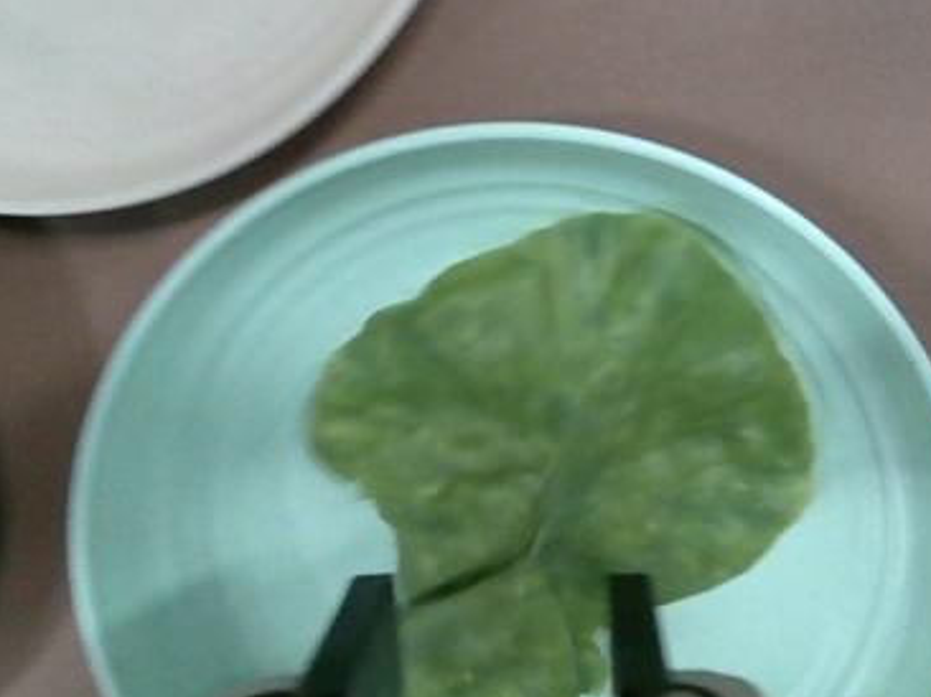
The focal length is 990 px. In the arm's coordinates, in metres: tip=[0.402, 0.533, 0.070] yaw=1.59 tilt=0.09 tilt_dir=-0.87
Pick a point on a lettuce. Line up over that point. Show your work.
Lettuce: at (560, 451)
Going straight down, the gripper lands at: (529, 497)
Offset right in the image ≈ 0.007 m
Offset up in the image ≈ 0.010 m
Image right, in the arm's axes = (cos(yaw), sin(yaw)) = (cos(1.59), sin(1.59)) = (-0.019, 1.000)
Image up, in the arm's axes = (-sin(yaw), cos(yaw)) = (-1.000, -0.019)
Move = offset right × image right + offset up × image up = 0.007 × (-0.019, 1.000) + 0.010 × (-1.000, -0.019) = (-0.010, 0.007) m
Goal = tip + move = (0.402, 0.533) + (-0.010, 0.007) = (0.392, 0.540) m
Distance to move = √((-0.010)² + 0.007²) = 0.012 m
Lined up already (within 0.02 m)? 0.012 < 0.02, so yes
